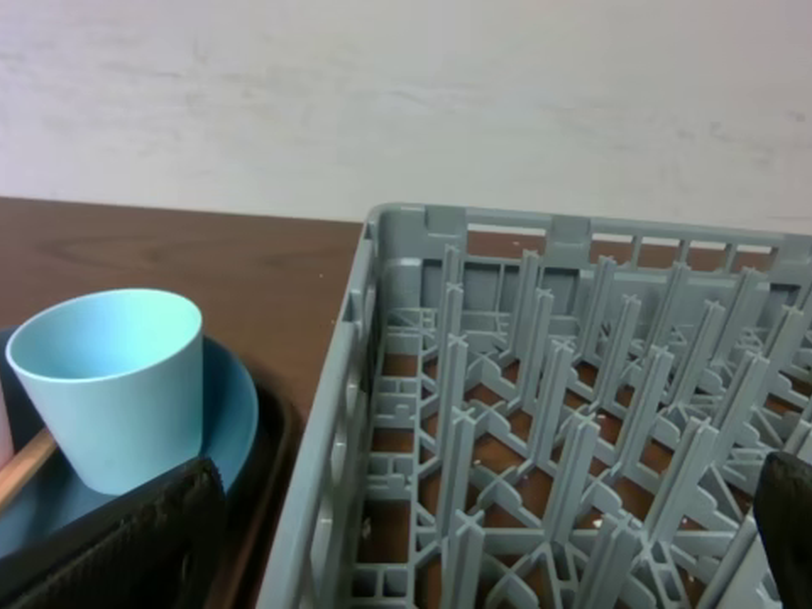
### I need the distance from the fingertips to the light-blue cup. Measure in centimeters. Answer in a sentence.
Measured from the fingertips, the light-blue cup is 26.4 centimetres away.

